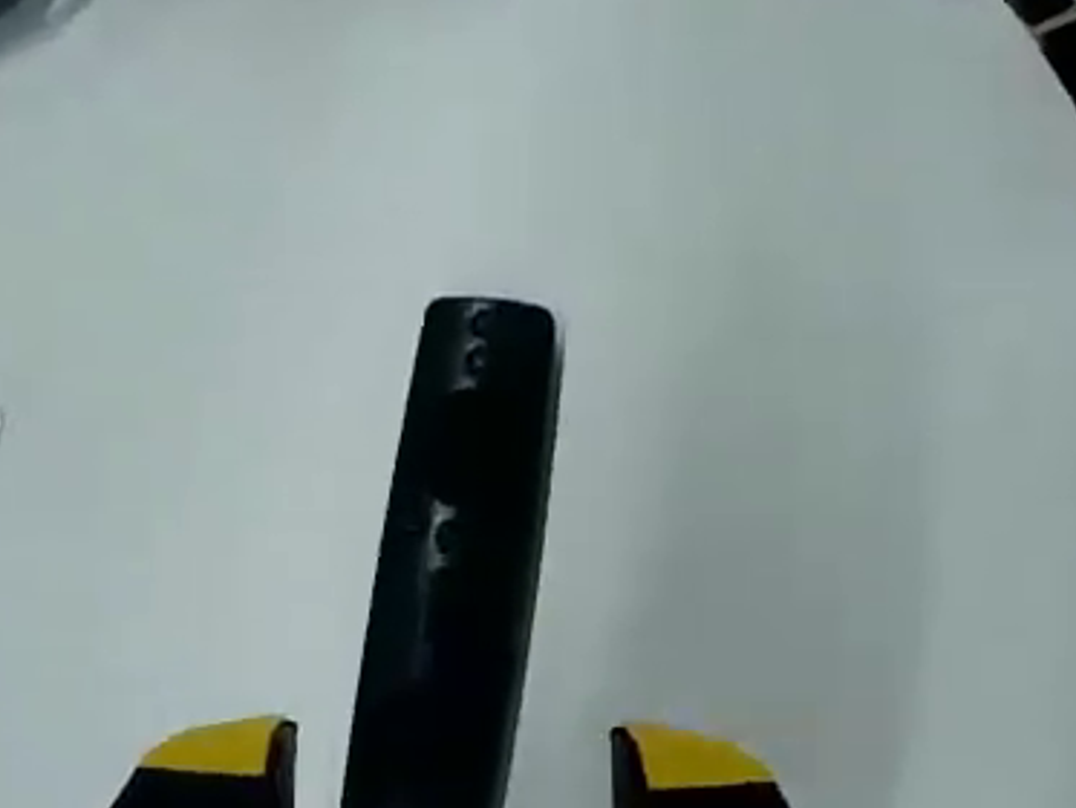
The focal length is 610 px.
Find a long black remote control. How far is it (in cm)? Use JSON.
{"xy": [448, 575], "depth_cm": 14.2}
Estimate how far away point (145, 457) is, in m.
0.170
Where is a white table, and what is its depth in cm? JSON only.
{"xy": [806, 405], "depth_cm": 16.0}
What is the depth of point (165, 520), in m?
0.163
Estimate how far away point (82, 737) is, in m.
0.142
